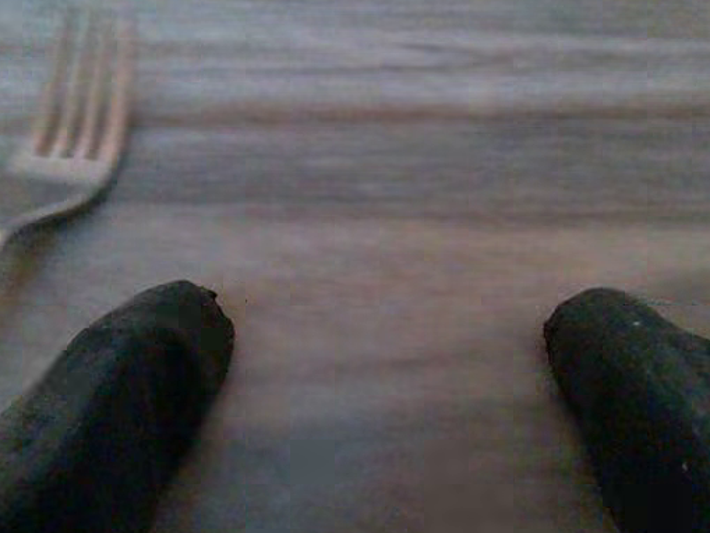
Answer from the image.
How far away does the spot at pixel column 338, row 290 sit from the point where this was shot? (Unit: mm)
104 millimeters.

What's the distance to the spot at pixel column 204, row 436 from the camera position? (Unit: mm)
87 millimeters.

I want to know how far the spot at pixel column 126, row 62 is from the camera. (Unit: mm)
143 millimeters.

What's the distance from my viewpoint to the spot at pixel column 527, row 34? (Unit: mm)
158 millimeters.

